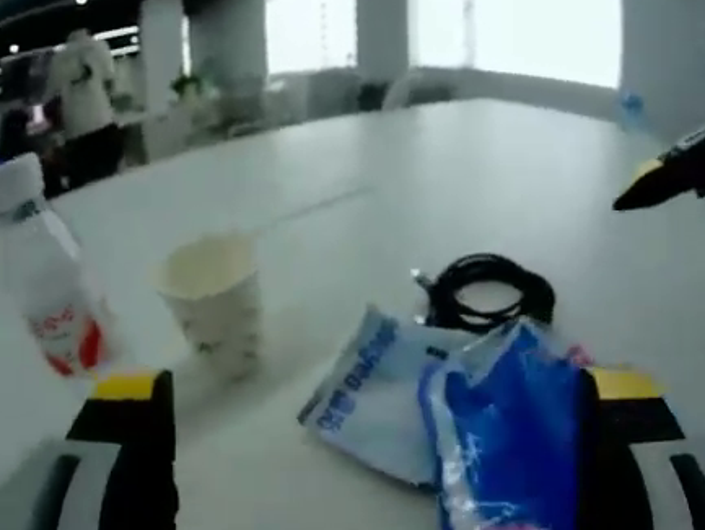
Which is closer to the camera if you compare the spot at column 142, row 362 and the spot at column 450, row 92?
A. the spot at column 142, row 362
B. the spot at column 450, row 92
A
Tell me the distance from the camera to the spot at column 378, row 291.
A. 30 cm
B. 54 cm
A
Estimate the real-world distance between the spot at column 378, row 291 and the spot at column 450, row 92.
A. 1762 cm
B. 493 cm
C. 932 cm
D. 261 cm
D
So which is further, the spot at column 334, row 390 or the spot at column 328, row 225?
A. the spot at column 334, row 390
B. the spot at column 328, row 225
B
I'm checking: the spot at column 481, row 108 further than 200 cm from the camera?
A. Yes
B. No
B
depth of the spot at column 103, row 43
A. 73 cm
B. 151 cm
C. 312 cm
B
